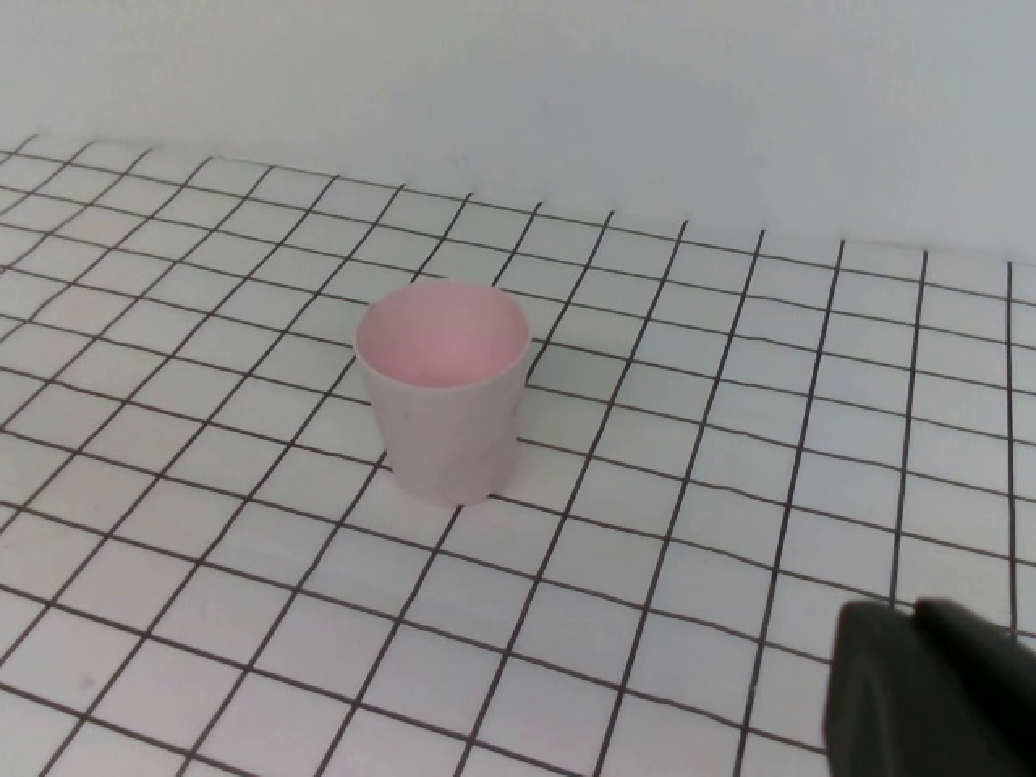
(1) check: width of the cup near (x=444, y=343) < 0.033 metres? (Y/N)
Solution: N
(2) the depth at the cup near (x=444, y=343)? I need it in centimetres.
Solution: 45.7
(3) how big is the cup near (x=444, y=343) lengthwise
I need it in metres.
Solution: 0.102
